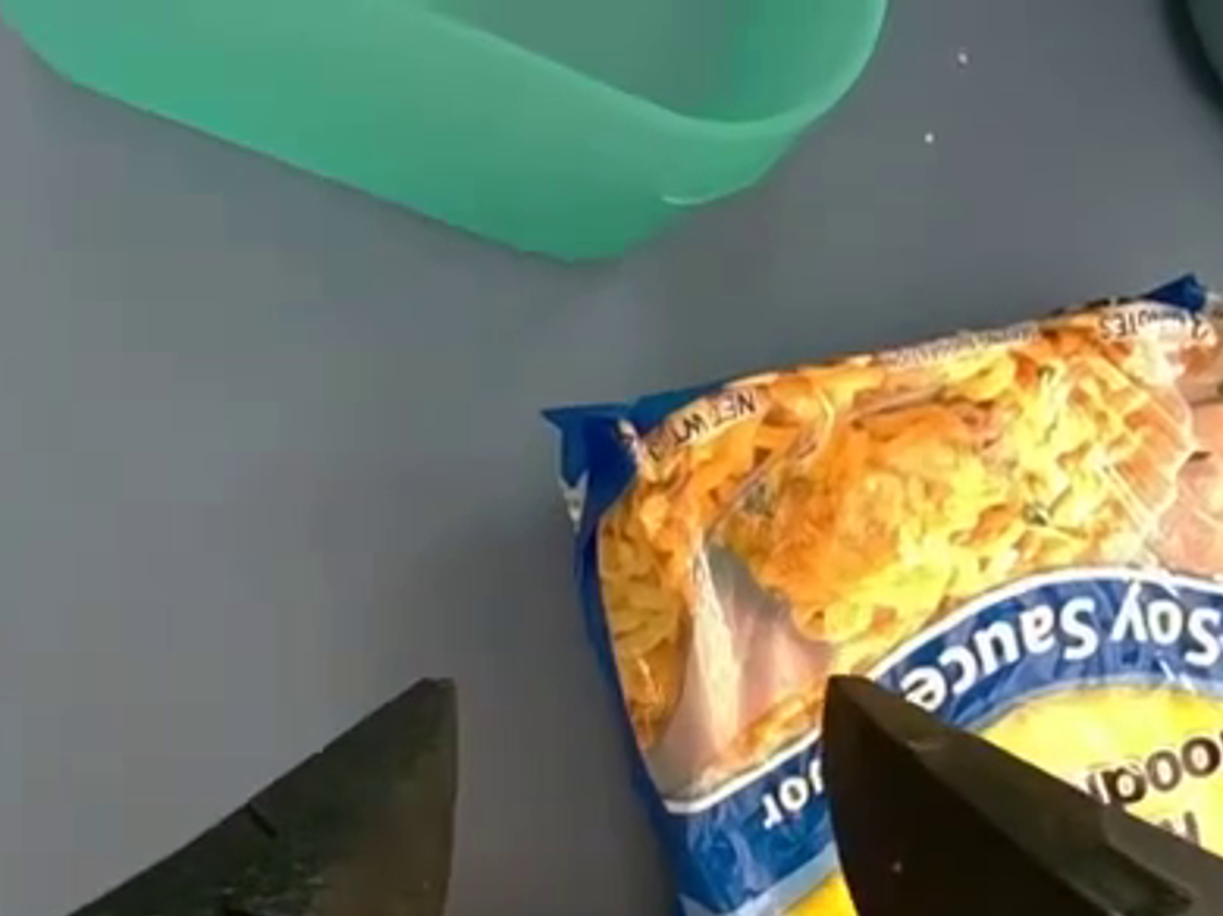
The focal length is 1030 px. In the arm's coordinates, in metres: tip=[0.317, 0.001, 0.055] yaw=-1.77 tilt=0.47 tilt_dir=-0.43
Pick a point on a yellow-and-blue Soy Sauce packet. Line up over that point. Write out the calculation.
Yellow-and-blue Soy Sauce packet: pixel (998, 676)
Where the gripper would land: (600, 709)
Offset right in the image ≈ 0.057 m
Offset up in the image ≈ 0.005 m
Image right, in the arm's axes = (cos(yaw), sin(yaw)) = (cos(-1.77), sin(-1.77)) = (-0.198, -0.980)
Image up, in the arm's axes = (-sin(yaw), cos(yaw)) = (0.980, -0.198)
Move = offset right · image right + offset up · image up = 0.057 · (-0.198, -0.980) + 0.005 · (0.980, -0.198) = (-0.006, -0.057) m
New position = tip + move = (0.317, 0.001) + (-0.006, -0.057) = (0.311, -0.056) m
Length of the move = √((-0.006)² + (-0.057)²) = 0.057 m
Lined up before moving (within 0.02 m)? 0.057 ≥ 0.02, so no
